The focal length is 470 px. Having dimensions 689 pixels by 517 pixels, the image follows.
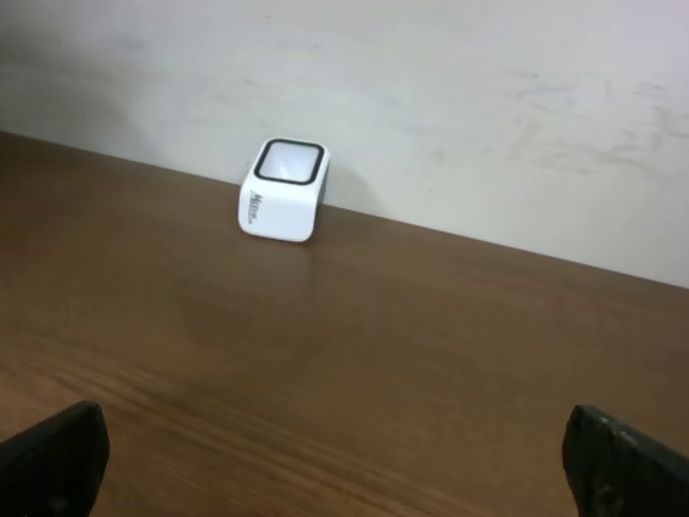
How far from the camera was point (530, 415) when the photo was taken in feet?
1.151

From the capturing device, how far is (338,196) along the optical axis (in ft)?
2.165

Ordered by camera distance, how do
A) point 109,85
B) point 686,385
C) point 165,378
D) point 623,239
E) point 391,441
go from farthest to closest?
point 109,85
point 623,239
point 686,385
point 165,378
point 391,441

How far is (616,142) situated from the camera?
1.749ft

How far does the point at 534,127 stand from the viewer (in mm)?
550

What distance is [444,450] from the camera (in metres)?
0.312

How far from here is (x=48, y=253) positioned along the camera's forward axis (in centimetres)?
46.5

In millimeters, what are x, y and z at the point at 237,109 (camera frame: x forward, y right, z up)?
(649, -150, 209)

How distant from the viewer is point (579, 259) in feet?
1.967

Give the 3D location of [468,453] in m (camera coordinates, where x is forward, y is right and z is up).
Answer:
(0.312, 0.083, -0.130)

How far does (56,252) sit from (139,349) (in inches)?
7.53

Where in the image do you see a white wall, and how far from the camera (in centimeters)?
(526,117), 54.8 centimeters

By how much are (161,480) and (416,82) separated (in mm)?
495

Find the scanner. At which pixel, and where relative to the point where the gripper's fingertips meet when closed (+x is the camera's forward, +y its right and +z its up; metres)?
(283,190), offset (0.435, -0.067, 0.112)

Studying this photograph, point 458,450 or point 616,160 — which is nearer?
point 458,450

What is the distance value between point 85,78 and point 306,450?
0.679 metres

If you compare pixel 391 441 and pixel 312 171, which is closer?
pixel 391 441

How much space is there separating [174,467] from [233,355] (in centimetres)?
10.5

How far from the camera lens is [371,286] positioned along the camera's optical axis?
48.8 centimetres
